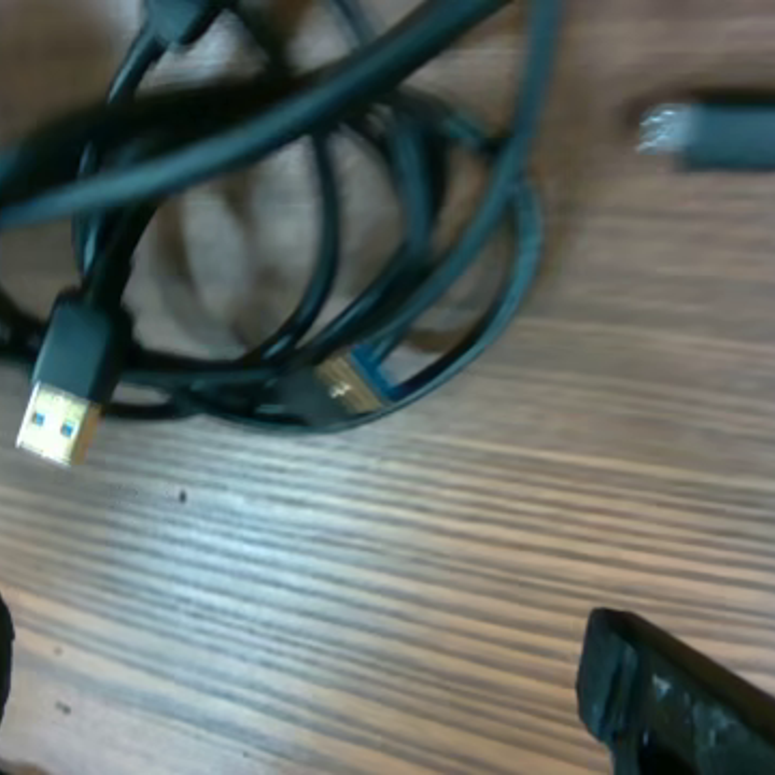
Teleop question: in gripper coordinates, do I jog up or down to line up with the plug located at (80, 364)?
up
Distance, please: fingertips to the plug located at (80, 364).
6.4 cm
